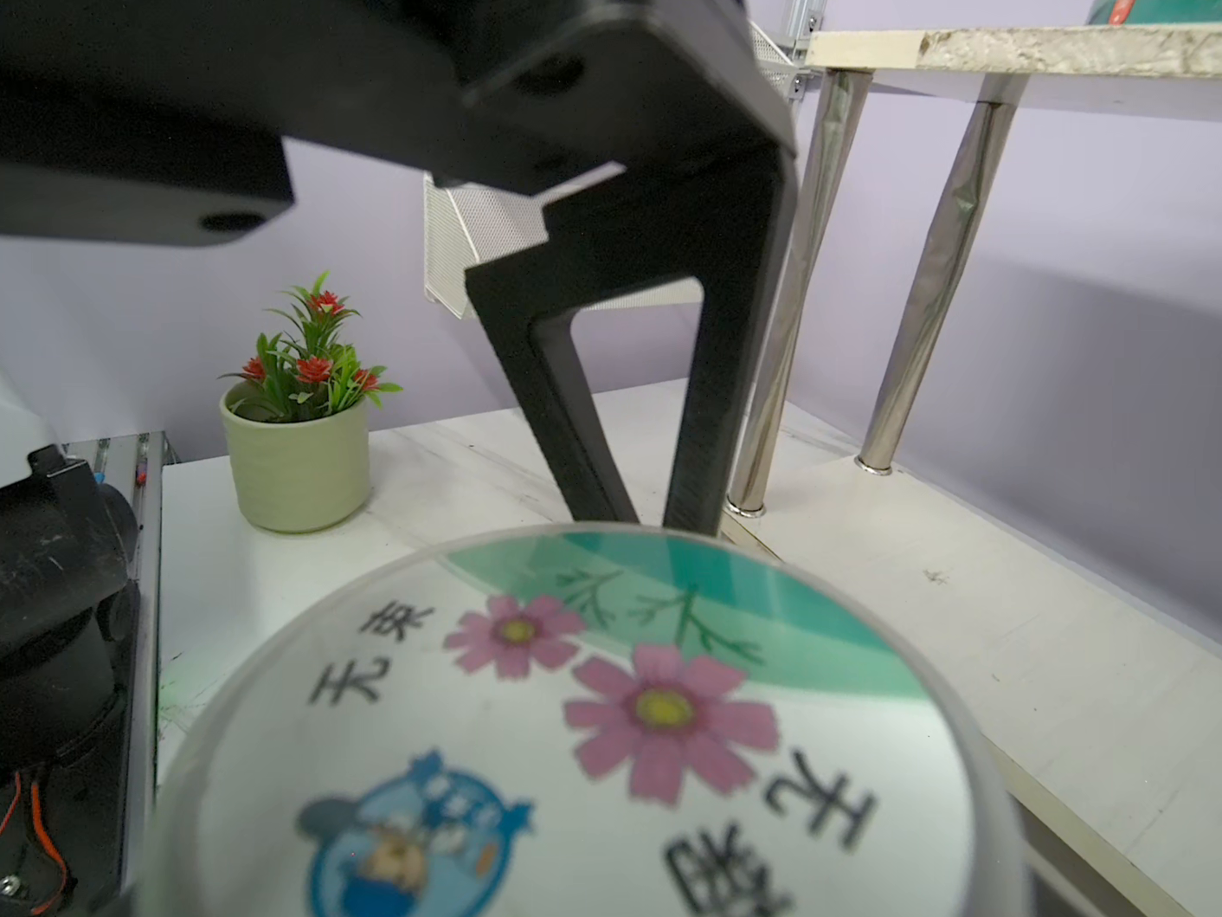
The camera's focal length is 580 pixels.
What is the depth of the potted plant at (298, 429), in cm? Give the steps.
Physical size: about 17.2 cm
Edges: (268, 529), (338, 297)
Apparent size = sqrt((338 - 268)^2 + (529 - 297)^2) = 242 px
Distance = focal length * physical size / apparent size = 580 * 17.2 / 242 = 41.2 cm
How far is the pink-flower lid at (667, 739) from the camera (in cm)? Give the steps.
Physical size: about 7.8 cm
Edges: (187, 739), (979, 739)
Apparent size = 979 - 187 = 792 px
Distance = focal length * physical size / apparent size = 580 * 7.8 / 792 = 5.7 cm
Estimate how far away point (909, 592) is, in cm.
37.6
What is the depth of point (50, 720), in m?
0.274
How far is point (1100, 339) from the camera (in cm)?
53.1
